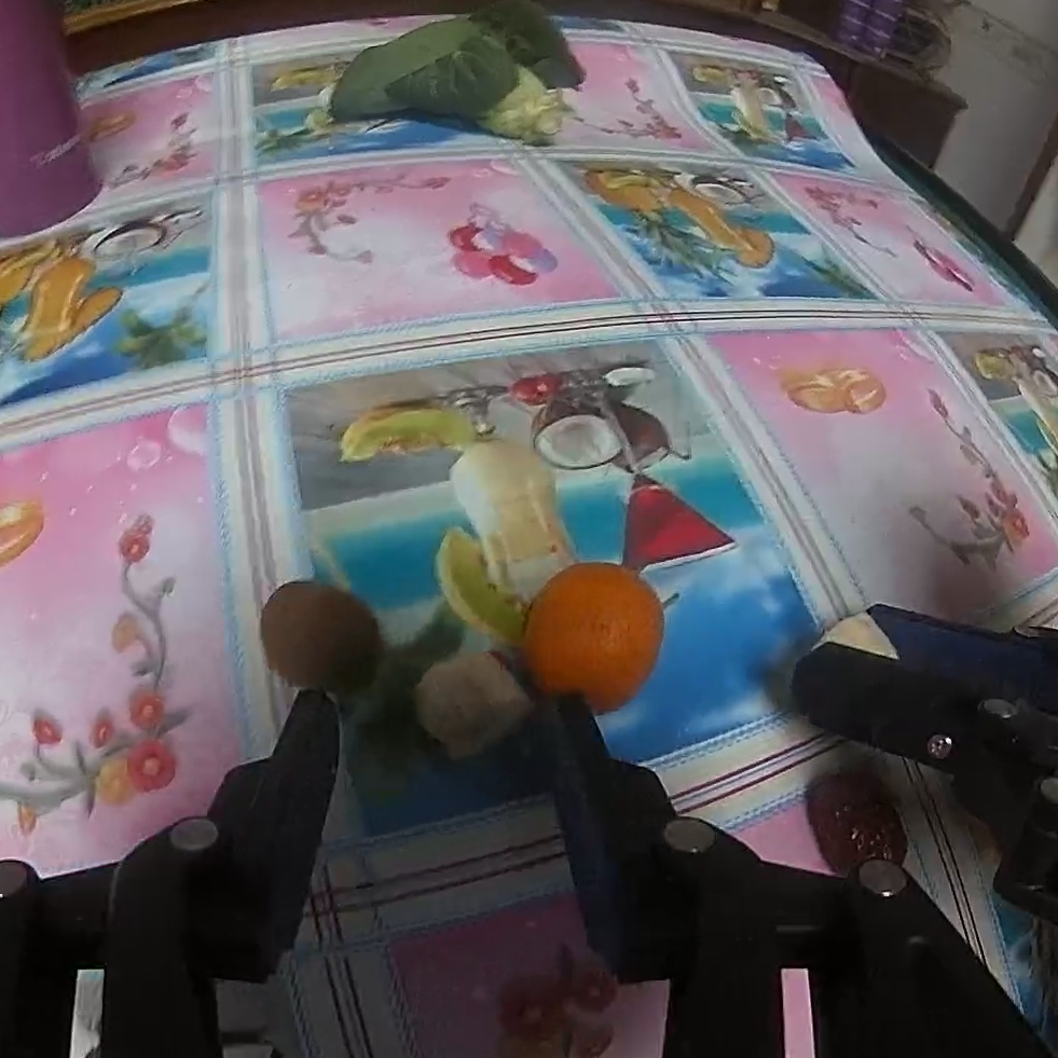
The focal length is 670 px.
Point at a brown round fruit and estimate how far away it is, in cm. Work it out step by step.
Location: (320, 639)
Edge pixels: (260, 622), (382, 654)
Apparent size = sqrt((382 - 260)^2 + (654 - 622)^2) = 126 px
Actual size: about 2.8 cm
Distance = focal length * actual size / apparent size = 670 * 2.8 / 126 = 14.9 cm
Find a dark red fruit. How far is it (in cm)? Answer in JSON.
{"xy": [860, 822], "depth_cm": 12.6}
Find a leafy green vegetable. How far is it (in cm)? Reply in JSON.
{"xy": [461, 78], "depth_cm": 28.6}
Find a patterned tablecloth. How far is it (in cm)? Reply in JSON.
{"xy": [40, 585], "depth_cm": 15.2}
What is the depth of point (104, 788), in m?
0.125
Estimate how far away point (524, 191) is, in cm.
27.3
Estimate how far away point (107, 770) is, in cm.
12.8
